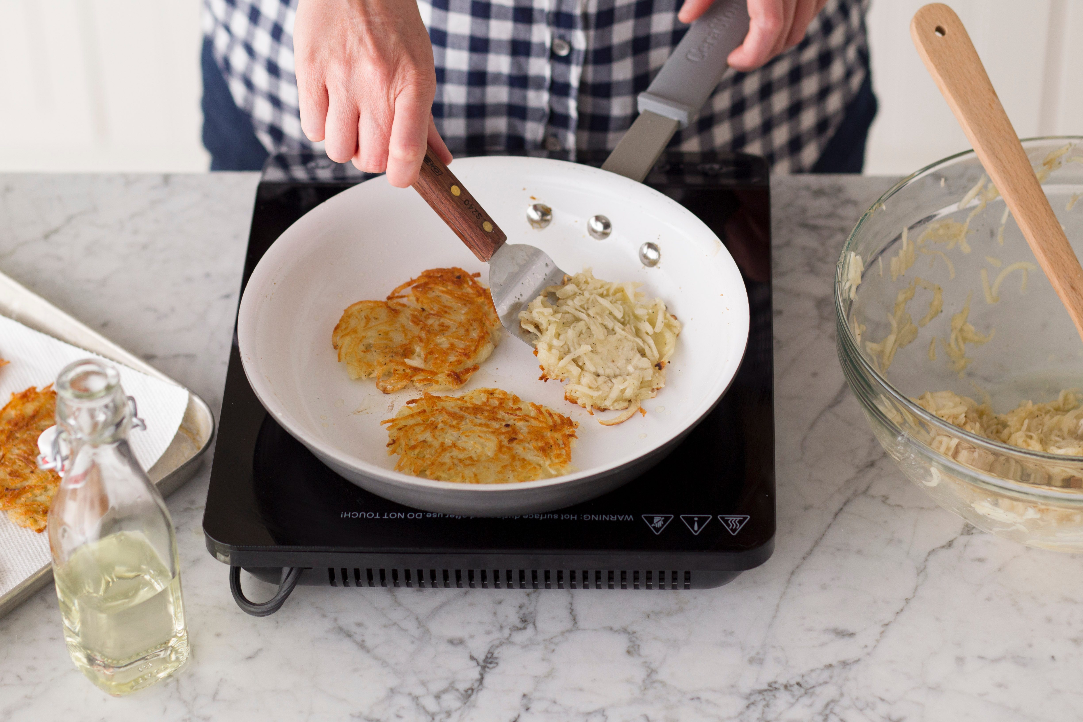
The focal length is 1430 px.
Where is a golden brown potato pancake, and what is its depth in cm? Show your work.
Pixel: (481, 438)
Opposite edges: (388, 434), (572, 443)
Apparent span = √((572 - 388)² + (443 - 434)²) = 184 px
True span ≈ 9.4 cm
Depth = focal length × true span / apparent span = 1430 × 9.4 / 184 = 73.1 cm
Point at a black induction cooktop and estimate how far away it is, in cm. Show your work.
Pixel: (515, 552)
Opposite edges: (208, 504), (771, 409)
Apparent span = √((771 - 208)² + (504 - 409)²) = 571 px
True span ≈ 28.2 cm
Depth = focal length × true span / apparent span = 1430 × 28.2 / 571 = 70.6 cm
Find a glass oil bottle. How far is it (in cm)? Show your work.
Pixel: (109, 541)
Opposite edges: (80, 363), (135, 687)
Apparent span = √((135 - 80)² + (687 - 363)²) = 329 px
True span ≈ 14.7 cm
Depth = focal length × true span / apparent span = 1430 × 14.7 / 329 = 63.9 cm
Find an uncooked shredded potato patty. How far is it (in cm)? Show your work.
Pixel: (603, 342)
Opposite edges: (534, 299), (664, 381)
Apparent span = √((664 - 534)² + (381 - 299)²) = 154 px
True span ≈ 8.4 cm
Depth = focal length × true span / apparent span = 1430 × 8.4 / 154 = 78.0 cm
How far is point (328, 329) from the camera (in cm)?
79.9
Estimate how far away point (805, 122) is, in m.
1.019
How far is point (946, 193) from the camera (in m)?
0.803
